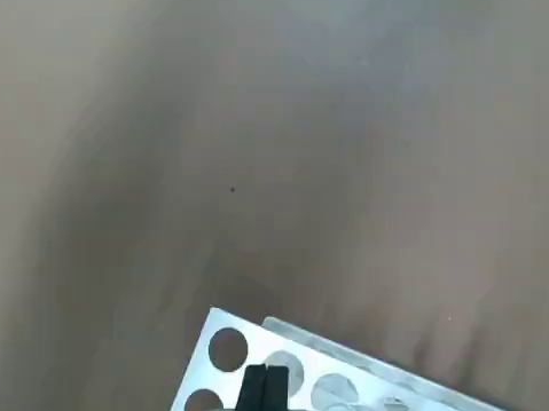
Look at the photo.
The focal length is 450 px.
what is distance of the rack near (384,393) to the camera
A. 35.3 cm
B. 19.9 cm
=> B
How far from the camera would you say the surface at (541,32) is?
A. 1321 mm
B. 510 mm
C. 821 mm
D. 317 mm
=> D
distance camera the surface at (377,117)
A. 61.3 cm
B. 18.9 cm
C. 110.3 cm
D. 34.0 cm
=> D
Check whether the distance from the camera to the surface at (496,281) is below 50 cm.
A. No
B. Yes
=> B
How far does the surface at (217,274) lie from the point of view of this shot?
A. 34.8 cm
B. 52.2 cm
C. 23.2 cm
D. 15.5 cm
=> A
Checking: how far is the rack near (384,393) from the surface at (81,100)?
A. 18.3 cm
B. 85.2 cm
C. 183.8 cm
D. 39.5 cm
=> D
